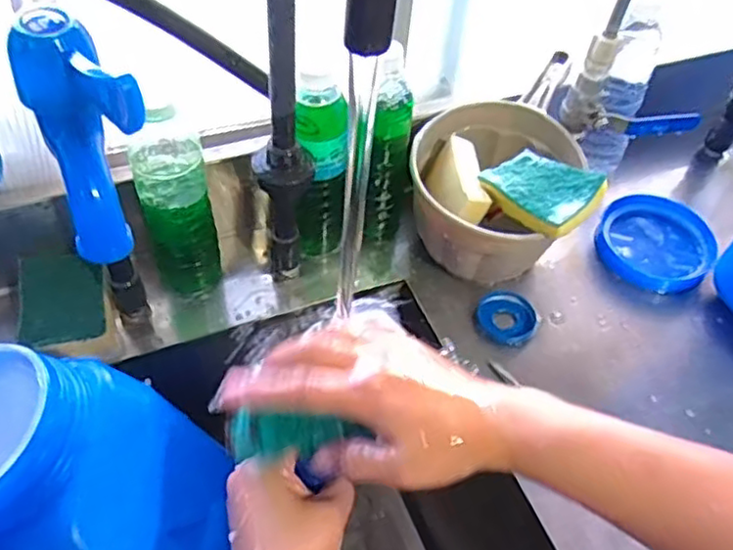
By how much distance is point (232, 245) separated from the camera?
2.271 feet

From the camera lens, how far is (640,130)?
64.8 centimetres

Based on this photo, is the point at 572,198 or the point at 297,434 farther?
the point at 572,198

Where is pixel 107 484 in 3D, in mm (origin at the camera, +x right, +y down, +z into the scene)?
(-174, 141, 447)

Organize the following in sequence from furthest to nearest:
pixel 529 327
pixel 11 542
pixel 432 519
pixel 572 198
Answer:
pixel 432 519 → pixel 529 327 → pixel 572 198 → pixel 11 542

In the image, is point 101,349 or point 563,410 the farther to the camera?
point 101,349

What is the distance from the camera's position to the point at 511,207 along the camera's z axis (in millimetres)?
615

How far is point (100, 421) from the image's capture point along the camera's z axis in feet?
1.502

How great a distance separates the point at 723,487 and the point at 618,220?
44.2 centimetres

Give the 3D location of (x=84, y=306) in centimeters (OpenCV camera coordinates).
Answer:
(-25.1, 2.8, 59.5)

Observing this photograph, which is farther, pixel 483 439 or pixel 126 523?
pixel 126 523

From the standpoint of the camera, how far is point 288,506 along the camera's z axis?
0.387 m

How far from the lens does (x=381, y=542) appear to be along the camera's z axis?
2.804ft

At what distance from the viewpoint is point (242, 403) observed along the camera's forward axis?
0.371 metres

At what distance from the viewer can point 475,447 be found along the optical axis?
361 mm

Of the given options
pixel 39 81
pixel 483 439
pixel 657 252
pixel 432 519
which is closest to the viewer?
pixel 39 81

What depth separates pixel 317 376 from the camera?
1.233ft

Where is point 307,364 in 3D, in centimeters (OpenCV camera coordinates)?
(-3.4, 5.1, 38.3)

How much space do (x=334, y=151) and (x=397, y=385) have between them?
28.6cm

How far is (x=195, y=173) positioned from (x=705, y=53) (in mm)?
588

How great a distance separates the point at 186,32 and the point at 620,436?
0.529m

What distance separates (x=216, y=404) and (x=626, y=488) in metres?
0.224

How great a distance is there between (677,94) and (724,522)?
622 millimetres
